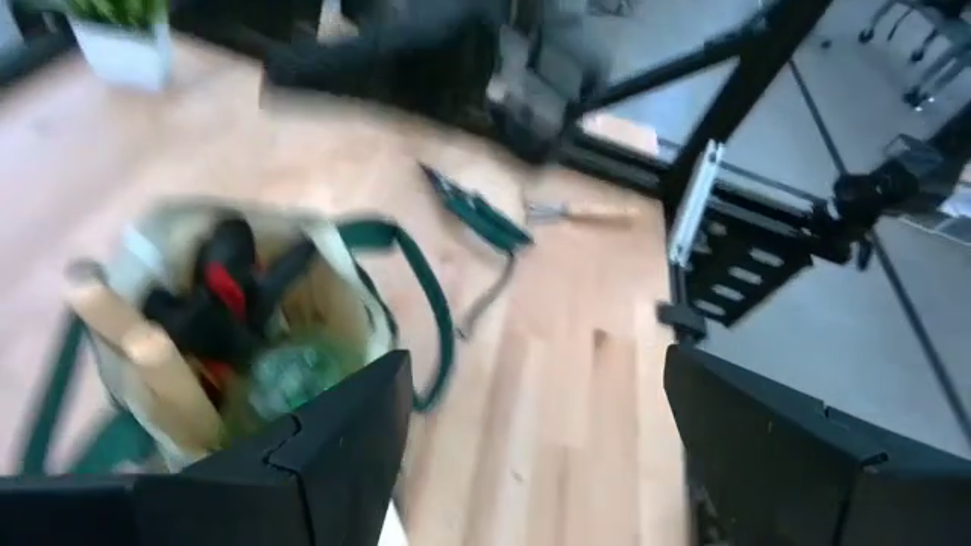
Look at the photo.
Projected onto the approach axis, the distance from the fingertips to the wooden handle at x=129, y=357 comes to 4.2 in.
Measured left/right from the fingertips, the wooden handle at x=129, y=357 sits 7.1 in to the left.
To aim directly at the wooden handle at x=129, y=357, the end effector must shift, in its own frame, down.
